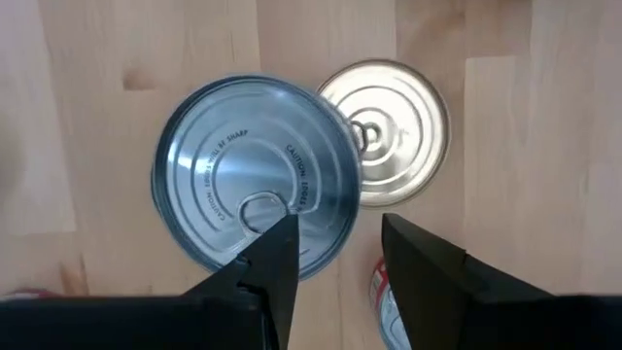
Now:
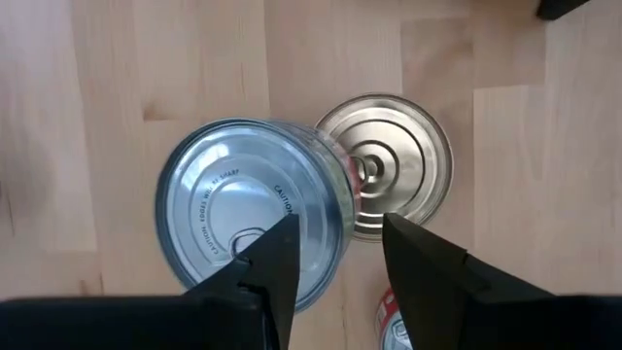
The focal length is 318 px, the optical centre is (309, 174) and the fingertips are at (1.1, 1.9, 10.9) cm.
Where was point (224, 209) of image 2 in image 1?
[231, 173]
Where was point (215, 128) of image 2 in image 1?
[220, 87]
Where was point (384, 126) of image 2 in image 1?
[382, 93]
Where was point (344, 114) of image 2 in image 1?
[343, 80]
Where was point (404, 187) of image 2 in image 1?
[402, 153]
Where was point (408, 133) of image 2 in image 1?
[406, 99]
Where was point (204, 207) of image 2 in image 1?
[209, 172]
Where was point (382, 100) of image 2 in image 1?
[380, 66]
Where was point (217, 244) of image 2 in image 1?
[223, 210]
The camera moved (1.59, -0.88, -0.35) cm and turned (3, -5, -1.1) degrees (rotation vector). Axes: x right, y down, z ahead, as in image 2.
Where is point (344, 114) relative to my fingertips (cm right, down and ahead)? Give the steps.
In image 1: (343, 80)
Lens distortion: small
Without the rotation = (343, 80) rotated by (-3, 5, 1.1) degrees = (372, 98)
Disparity in x = 372 − 344 = 28 px
Pixels from centre = 372 − 309 = 63 px
Depth = (focal length × move right − pixels from centre × move ahead) ÷ disparity = (318 × 1.59 − 63 × (-0.35)) ÷ 28 = (505.62 − (-22.05)) ÷ 28 = 527.67 ÷ 28 = 18.8 cm
Right of the camera = (x − centre x) × depth ÷ focal length = (344 − 309) × 18.8 ÷ 318 = 2.1 cm
Down from the camera = (y − centre y) × depth ÷ focal length = (114 − 174) × 18.8 ÷ 318 = -3.5 cm
Offset = (right, down, depth) − fingertips = (2.1, -3.5, 18.8) − (1.1, 1.9, 10.9) = (1.0, -5.4, 7.9) cm
Is that point where the fingertips would close? no
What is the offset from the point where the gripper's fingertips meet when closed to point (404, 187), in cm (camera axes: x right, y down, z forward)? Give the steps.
In image 1: (402, 153)
Lens distortion: small
Without the rotation = (402, 153) rotated by (-3, 5, 1.1) degrees = (433, 171)
Disparity in x = 433 − 404 = 29 px
Pixels from centre = 433 − 309 = 124 px
Depth = (focal length × move right − pixels from centre × move ahead) ÷ disparity = (318 × 1.59 − 124 × (-0.35)) ÷ 29 = (505.62 − (-43.4)) ÷ 29 = 549.02 ÷ 29 = 18.9 cm
Right of the camera = (x − centre x) × depth ÷ focal length = (404 − 309) × 18.9 ÷ 318 = 5.6 cm
Down from the camera = (y − centre y) × depth ÷ focal length = (187 − 174) × 18.9 ÷ 318 = 0.8 cm
Offset = (right, down, depth) − fingertips = (5.6, 0.8, 18.9) − (1.1, 1.9, 10.9) = (4.5, -1.1, 8.0) cm
Is that point where the fingertips would close? no
